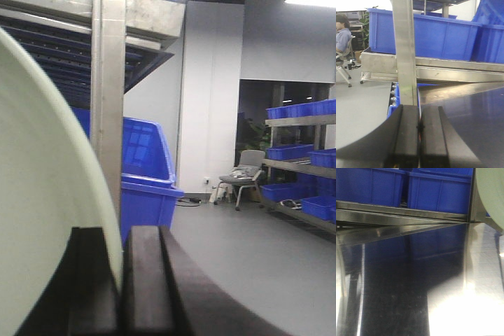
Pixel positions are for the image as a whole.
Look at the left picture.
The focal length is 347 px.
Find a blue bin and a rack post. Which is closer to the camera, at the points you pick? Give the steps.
Blue bin: pixel (143, 178), depth ≈ 75.7 cm
Rack post: pixel (108, 91), depth ≈ 67.2 cm
Comparison: 67.2 < 75.7
Closer to the camera: rack post
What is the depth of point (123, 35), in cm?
66.3
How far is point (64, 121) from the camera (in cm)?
10.8
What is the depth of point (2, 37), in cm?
11.2
